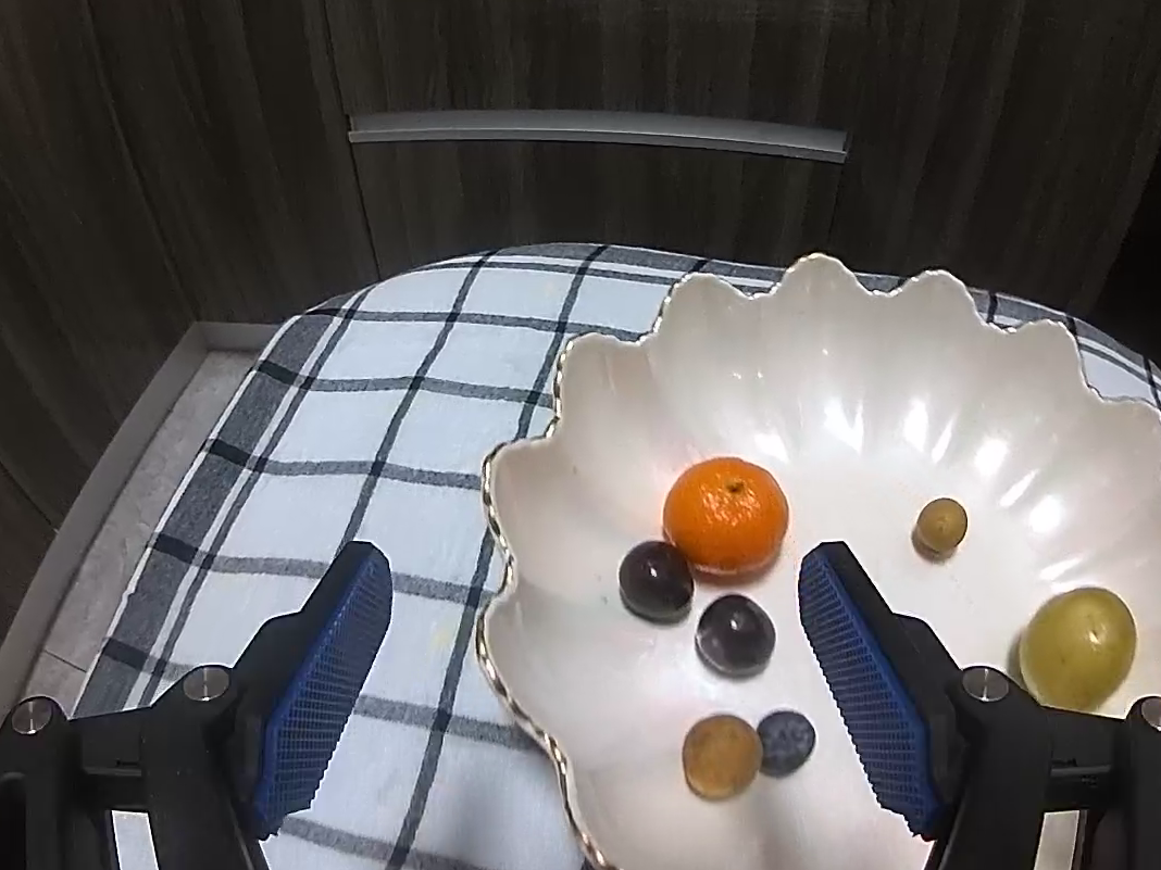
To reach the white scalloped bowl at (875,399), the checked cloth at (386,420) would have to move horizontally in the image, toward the right.
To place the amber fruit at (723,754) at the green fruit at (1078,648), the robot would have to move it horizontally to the right in the image.
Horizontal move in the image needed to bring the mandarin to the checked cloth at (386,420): left.
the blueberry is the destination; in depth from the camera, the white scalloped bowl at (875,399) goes closer
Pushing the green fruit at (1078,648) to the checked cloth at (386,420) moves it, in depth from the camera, farther
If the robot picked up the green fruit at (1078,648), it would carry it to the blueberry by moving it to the left in the frame.
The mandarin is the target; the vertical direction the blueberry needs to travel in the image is up.
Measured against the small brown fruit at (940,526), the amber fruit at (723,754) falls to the left in the image.
